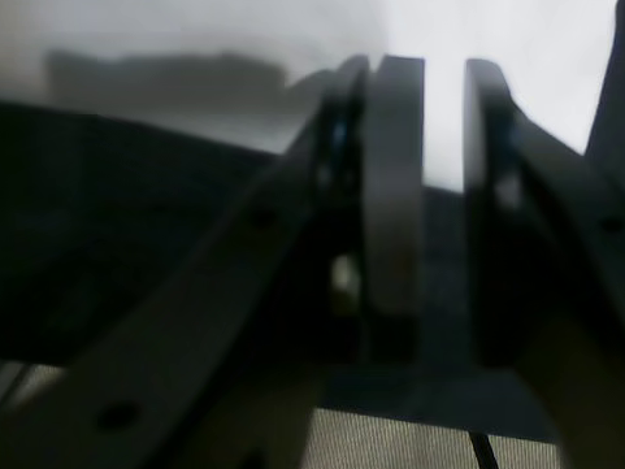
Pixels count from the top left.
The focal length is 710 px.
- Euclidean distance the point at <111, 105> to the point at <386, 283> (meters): 0.109
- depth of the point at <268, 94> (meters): 0.178
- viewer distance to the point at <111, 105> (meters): 0.178
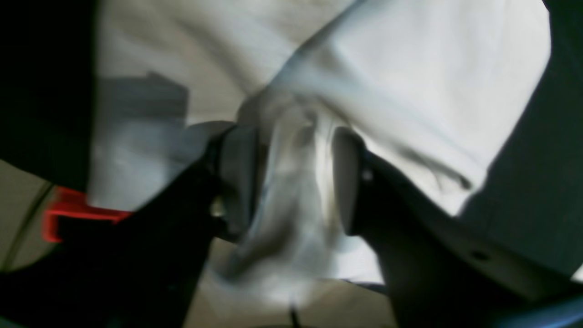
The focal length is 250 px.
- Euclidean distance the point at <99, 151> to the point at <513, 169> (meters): 0.328
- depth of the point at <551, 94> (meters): 0.208
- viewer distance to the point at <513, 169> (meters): 0.234
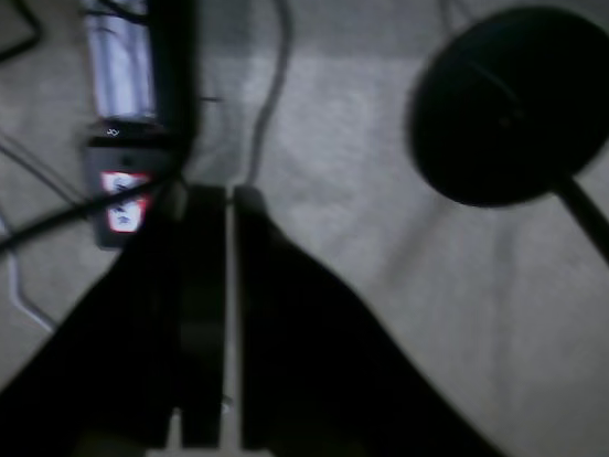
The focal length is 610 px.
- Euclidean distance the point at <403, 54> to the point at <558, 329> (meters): 0.396
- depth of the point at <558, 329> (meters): 0.771
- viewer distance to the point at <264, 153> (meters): 0.639
